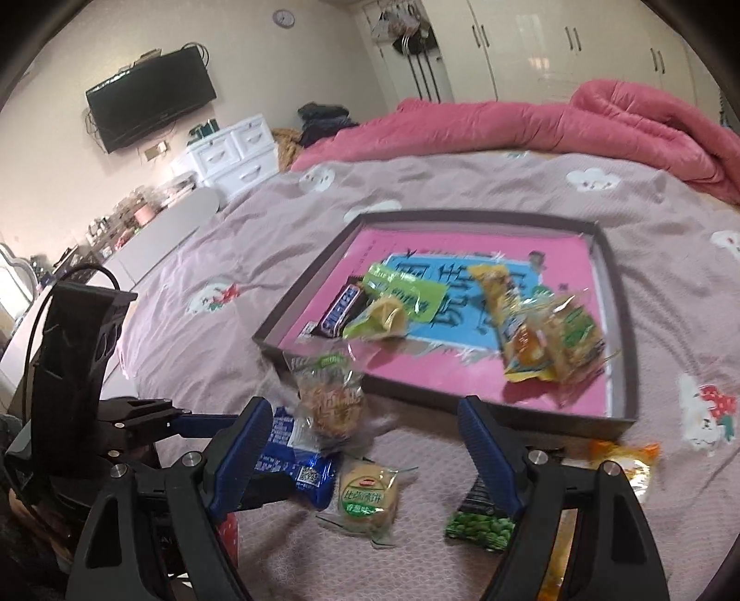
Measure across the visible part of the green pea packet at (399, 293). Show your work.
Physical span ≈ 7.4 cm
Endpoints: (362, 281), (440, 306)
Span in pixels = √((440 - 362)² + (306 - 281)²) = 82 px
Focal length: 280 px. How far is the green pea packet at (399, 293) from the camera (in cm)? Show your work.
Distance from the camera = focal length × physical span / span in pixels = 280 × 7.4 / 82 = 25.3 cm
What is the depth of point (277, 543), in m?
0.138
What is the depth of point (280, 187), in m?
0.584
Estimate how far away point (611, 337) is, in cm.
15.9
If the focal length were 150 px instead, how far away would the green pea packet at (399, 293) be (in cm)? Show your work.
Distance from the camera = focal length × physical span / span in pixels = 150 × 7.4 / 82 = 13.5 cm
